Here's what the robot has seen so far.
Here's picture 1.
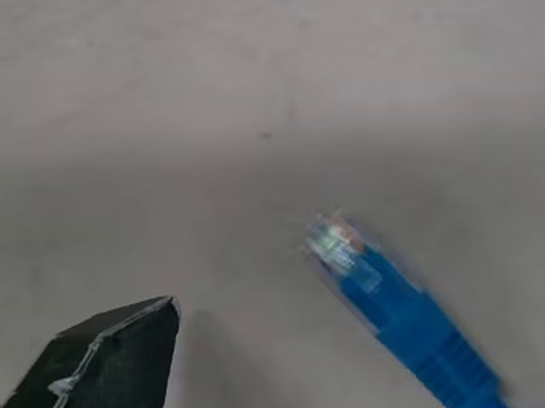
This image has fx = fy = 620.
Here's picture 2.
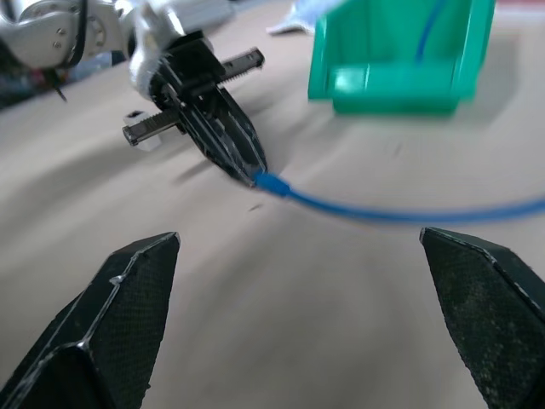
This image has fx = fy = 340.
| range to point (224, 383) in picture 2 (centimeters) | 12 |
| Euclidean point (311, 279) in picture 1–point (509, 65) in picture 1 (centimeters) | 5 |
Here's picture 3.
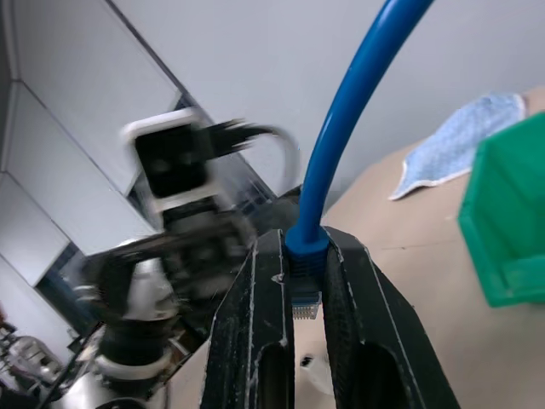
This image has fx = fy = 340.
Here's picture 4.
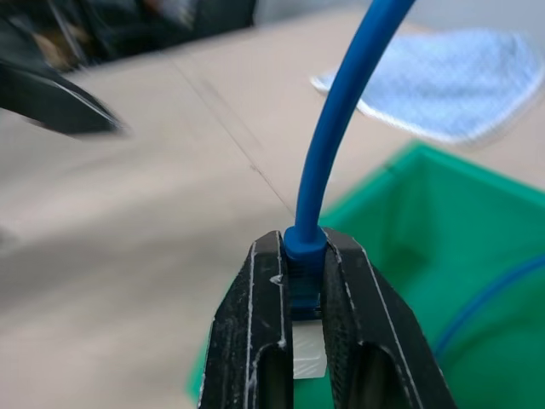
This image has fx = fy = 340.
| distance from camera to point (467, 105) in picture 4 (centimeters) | 34 |
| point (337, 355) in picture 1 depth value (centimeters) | 10 |
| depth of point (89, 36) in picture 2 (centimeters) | 26 |
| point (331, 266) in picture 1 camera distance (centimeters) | 11 |
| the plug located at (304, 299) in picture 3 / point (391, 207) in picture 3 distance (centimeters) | 50 |
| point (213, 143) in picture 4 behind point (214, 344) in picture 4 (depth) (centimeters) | 31 |
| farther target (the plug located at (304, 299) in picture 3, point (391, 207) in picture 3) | point (391, 207) in picture 3 |
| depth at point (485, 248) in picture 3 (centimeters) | 21 |
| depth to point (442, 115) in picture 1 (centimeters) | 11 |
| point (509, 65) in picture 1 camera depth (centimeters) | 11 |
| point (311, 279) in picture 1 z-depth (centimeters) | 11 |
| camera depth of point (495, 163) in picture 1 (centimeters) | 11 |
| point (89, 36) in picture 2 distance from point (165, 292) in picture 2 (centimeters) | 25 |
